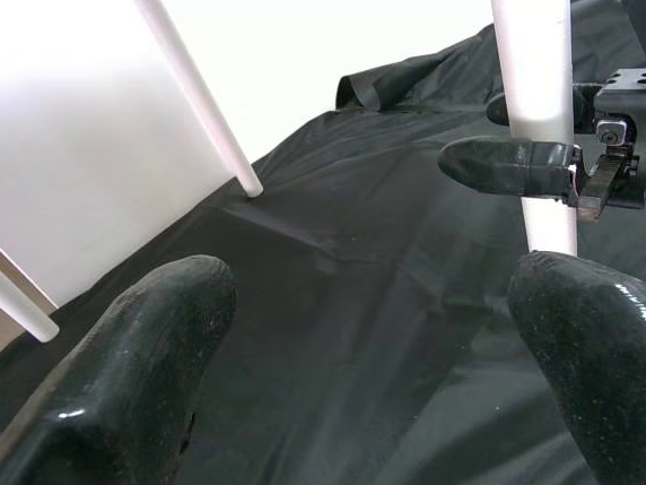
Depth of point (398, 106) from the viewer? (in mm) About 719 mm.
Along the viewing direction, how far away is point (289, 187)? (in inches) About 23.9 in.
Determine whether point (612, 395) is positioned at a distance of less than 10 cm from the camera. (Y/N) Y.
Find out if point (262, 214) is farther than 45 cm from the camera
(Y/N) Y.
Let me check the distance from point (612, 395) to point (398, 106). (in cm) About 69.8 cm.
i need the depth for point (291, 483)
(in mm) About 279 mm.
